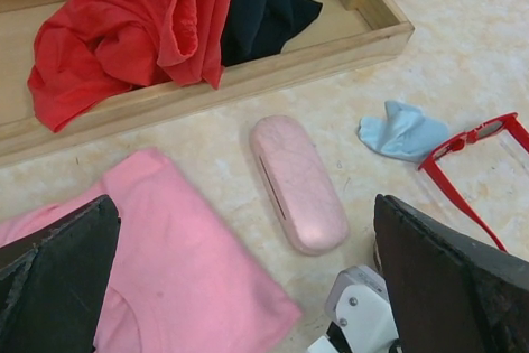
Which way to the small light blue cloth at 407,136 from the tool tip, left or right? -> Easy: right.
How far ahead of the fingertips is the pink cloth at 192,315, measured along the gripper's pointing direction? -> 53 millimetres more.
Quick one: is the pink cloth at 192,315 leftward of the tool tip? -> Yes.
How far off is the pink case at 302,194 from the hand's fingertips? -> 296 millimetres from the fingertips.
